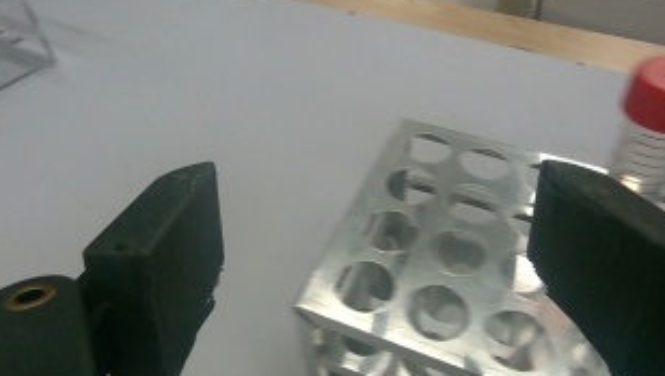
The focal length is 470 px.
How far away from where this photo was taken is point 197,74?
369 mm

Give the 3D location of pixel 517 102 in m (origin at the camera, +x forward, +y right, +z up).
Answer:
(0.332, 0.131, 0.061)

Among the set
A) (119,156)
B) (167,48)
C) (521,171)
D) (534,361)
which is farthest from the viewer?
(167,48)

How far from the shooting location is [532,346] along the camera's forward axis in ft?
0.423

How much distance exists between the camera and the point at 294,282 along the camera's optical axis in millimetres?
233

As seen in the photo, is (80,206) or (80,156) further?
(80,156)

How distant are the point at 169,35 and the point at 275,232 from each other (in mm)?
249

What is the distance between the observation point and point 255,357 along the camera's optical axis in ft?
0.675

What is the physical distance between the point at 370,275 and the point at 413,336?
1.00 inches

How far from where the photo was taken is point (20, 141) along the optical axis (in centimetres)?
31.7

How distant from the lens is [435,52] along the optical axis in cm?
38.1

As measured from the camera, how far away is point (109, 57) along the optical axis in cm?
39.1

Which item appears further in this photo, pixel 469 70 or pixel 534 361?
pixel 469 70

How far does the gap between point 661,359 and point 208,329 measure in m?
0.186

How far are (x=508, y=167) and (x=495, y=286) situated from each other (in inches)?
2.27

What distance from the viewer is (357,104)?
335 millimetres

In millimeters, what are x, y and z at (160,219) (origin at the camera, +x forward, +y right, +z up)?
(78, -28, -5)

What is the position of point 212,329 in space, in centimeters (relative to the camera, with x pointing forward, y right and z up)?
(21.6, -5.5, -6.5)

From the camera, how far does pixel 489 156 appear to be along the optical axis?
19.1cm

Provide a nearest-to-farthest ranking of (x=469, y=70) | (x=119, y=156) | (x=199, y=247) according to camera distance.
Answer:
(x=199, y=247) < (x=119, y=156) < (x=469, y=70)

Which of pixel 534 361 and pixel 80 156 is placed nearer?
pixel 534 361

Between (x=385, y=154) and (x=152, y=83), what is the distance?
24.5 cm

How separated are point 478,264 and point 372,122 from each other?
0.187 meters
